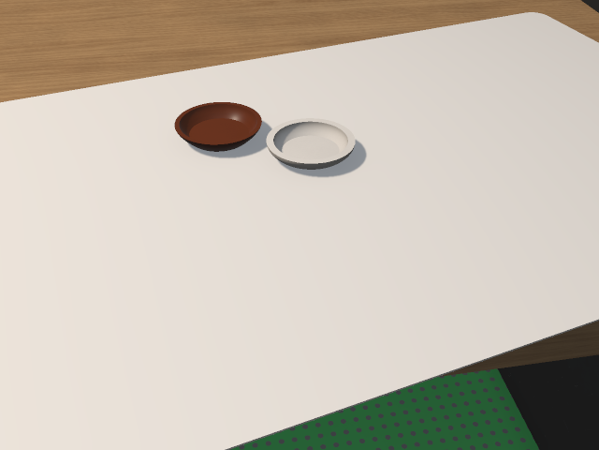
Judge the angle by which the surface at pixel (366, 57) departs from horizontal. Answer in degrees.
0°
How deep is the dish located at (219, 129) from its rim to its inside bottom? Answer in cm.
0.7 centimetres
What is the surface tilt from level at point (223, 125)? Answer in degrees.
0°
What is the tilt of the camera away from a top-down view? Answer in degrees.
53°
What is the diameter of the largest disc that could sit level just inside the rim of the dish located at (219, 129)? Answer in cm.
4.6 centimetres
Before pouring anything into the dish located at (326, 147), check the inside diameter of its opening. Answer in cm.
4.3 centimetres
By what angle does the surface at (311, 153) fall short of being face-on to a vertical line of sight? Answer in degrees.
0°
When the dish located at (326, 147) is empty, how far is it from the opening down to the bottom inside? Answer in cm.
0.7 centimetres
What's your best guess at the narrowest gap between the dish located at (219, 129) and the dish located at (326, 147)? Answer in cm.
0.7 centimetres
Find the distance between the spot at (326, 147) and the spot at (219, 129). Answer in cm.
6.7 centimetres
